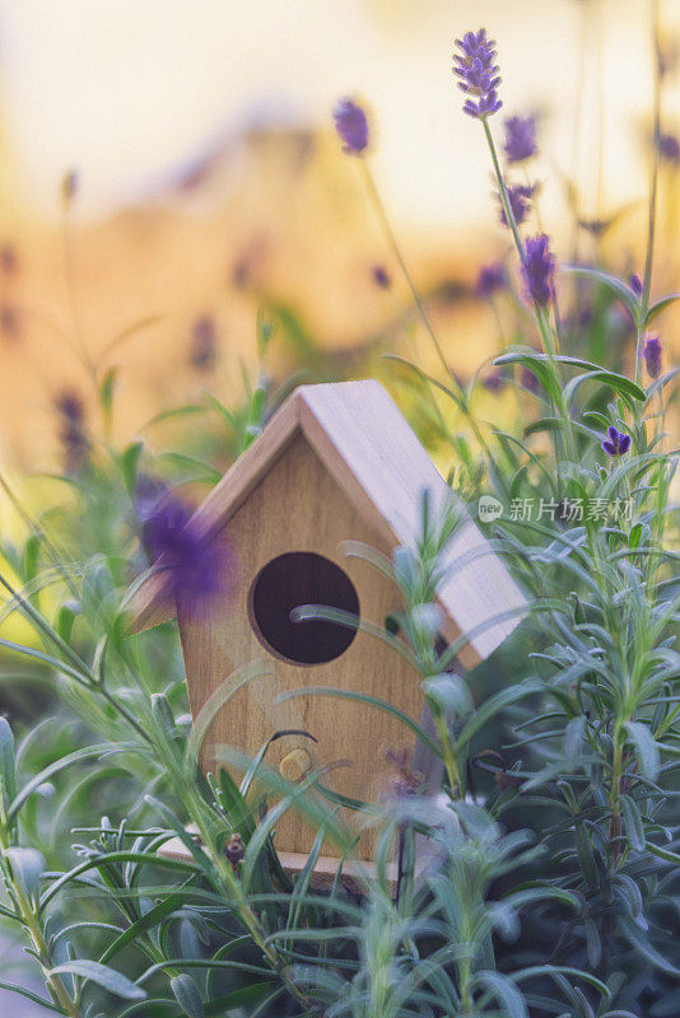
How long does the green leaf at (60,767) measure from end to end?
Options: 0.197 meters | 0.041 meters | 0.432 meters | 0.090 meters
0.041 meters
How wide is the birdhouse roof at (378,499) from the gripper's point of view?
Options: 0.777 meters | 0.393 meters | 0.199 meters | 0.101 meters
0.101 meters
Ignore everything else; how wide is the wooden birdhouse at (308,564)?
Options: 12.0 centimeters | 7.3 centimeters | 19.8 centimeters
12.0 centimeters
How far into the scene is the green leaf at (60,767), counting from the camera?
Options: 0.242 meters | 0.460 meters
0.460 meters
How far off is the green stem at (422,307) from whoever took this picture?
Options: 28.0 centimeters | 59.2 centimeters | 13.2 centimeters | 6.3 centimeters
59.2 centimeters
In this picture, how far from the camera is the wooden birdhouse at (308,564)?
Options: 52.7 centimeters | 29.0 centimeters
52.7 centimeters
